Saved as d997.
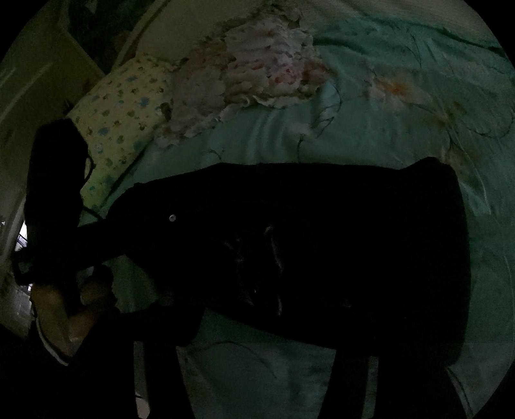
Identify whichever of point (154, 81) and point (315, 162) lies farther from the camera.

point (154, 81)

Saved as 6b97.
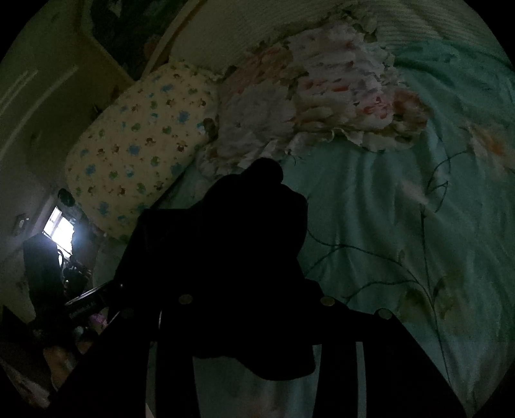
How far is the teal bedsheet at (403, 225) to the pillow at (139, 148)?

0.536m

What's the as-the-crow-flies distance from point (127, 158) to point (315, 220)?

0.456m

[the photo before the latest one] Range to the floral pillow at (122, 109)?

0.438m

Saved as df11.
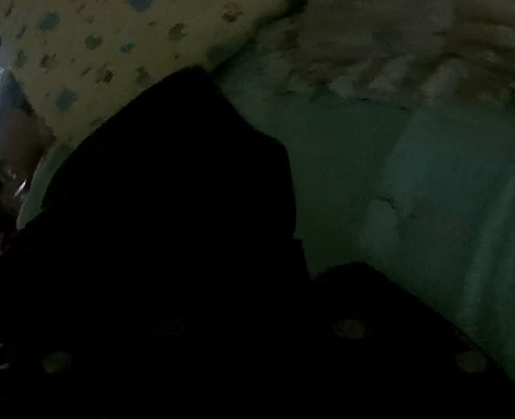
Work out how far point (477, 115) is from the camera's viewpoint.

0.261m

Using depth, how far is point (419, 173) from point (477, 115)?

0.065m

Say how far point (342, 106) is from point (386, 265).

0.180m

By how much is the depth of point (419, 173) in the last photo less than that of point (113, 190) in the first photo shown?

0.223m

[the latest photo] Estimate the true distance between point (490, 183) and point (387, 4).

0.187m

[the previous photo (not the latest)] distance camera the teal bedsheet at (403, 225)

0.147m

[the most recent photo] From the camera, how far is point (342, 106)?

0.373m

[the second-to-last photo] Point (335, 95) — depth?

0.236m

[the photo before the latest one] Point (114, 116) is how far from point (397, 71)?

0.668m

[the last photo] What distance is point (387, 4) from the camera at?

0.309m

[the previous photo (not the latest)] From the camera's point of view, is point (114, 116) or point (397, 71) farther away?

point (114, 116)

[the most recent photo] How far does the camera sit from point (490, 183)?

0.230m

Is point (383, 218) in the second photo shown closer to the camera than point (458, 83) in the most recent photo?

yes

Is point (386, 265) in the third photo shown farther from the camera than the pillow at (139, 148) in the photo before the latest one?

no

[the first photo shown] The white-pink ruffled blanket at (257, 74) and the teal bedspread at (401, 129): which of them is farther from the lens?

the white-pink ruffled blanket

